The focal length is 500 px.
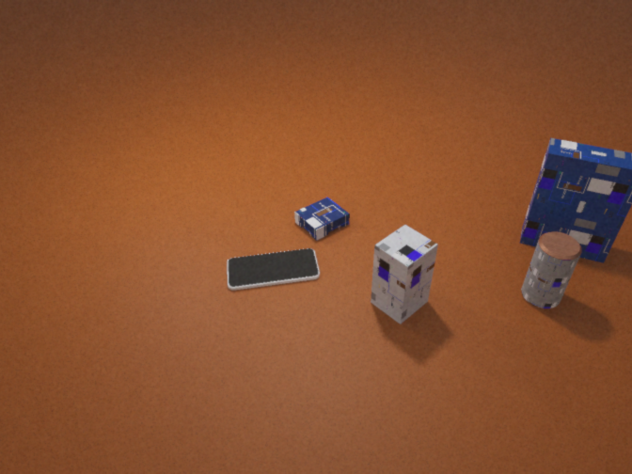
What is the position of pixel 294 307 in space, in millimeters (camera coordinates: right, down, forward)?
(-35, 118, 848)

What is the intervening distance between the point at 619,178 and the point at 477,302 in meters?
0.31

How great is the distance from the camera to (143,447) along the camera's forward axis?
67.3cm

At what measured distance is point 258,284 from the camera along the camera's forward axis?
2.889ft

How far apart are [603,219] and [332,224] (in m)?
0.49

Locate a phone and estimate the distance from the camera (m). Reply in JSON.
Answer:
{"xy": [272, 269], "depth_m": 0.906}

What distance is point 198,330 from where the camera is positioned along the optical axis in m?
0.82

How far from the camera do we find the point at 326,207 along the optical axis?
1.01 metres

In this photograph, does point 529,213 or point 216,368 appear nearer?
point 216,368

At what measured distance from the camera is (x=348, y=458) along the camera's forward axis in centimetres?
64.9

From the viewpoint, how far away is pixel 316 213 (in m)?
1.00

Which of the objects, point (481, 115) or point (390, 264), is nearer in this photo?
point (390, 264)

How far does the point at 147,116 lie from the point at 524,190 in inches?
38.63

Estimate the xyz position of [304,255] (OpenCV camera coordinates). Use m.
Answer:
(-0.021, 0.034, 0.933)

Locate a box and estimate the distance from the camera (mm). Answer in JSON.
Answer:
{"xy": [322, 218], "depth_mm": 982}

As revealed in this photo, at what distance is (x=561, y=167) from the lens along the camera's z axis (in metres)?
0.83

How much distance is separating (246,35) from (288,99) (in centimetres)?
55.0

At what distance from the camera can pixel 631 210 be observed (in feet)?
3.37

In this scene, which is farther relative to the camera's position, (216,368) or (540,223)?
(540,223)
